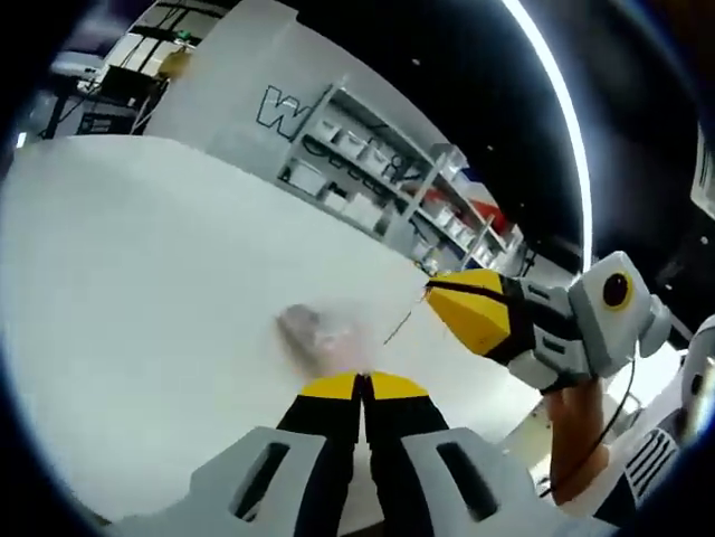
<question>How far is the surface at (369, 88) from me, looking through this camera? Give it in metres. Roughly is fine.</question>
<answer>2.4 metres</answer>
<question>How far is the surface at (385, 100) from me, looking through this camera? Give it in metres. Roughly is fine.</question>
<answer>2.5 metres</answer>
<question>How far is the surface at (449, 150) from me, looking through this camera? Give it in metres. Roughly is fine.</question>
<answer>2.6 metres</answer>
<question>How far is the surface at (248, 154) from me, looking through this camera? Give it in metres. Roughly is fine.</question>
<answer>1.1 metres</answer>
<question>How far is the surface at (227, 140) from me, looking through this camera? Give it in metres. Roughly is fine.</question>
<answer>1.0 metres</answer>
